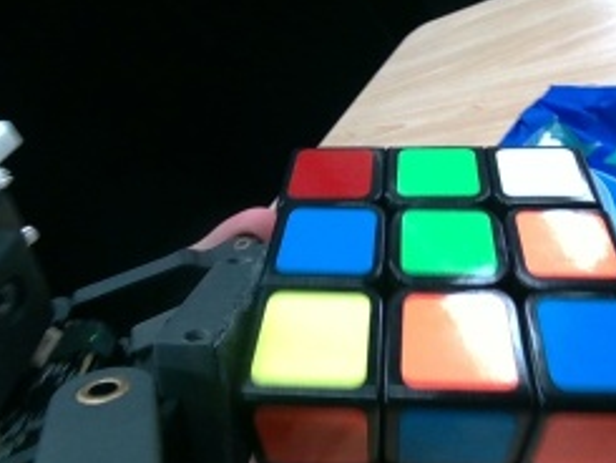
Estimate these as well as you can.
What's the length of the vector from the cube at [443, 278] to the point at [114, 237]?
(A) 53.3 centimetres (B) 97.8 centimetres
(B)
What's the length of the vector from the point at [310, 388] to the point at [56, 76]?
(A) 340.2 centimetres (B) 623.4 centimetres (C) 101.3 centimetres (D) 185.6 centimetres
(C)
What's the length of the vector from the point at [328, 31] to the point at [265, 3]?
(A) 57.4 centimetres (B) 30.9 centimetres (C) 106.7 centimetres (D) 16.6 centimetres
(D)
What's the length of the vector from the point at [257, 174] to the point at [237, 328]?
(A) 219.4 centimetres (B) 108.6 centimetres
(B)
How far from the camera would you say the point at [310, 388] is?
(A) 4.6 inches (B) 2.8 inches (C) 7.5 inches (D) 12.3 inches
(B)
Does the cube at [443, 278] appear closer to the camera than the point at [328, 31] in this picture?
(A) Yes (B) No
(A)
